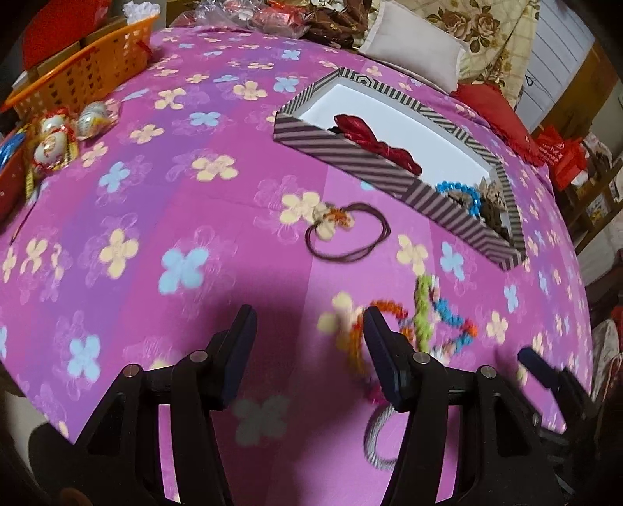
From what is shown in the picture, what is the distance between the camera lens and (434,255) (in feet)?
0.693

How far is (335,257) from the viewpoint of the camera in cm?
18.5

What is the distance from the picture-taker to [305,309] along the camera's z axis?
162mm

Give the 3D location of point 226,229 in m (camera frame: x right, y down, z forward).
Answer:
(-0.063, -0.020, 0.176)

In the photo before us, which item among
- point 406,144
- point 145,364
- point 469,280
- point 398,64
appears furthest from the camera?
point 398,64

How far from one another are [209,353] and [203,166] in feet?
0.592

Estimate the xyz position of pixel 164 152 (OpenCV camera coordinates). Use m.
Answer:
(-0.147, -0.105, 0.197)

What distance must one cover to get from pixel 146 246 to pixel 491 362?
1.089 feet

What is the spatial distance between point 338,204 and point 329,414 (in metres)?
0.169

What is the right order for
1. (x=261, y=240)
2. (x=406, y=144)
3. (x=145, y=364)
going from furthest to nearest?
(x=406, y=144)
(x=261, y=240)
(x=145, y=364)

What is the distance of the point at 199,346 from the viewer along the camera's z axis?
0.443 feet

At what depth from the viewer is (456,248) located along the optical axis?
22.4 centimetres

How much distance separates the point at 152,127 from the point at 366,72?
18.11 inches

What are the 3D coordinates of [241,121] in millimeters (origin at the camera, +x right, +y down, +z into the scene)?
(-76, -154, 239)

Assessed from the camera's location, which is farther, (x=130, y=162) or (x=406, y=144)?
(x=406, y=144)

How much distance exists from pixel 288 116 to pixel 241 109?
0.316ft

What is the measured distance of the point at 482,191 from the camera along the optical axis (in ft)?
0.833

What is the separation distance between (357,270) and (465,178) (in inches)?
10.37

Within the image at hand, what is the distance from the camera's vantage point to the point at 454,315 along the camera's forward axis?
0.600 feet

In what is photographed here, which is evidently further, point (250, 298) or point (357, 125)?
point (357, 125)

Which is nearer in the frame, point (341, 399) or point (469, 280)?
point (341, 399)

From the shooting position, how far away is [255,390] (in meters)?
0.131

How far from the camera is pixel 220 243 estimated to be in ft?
0.556
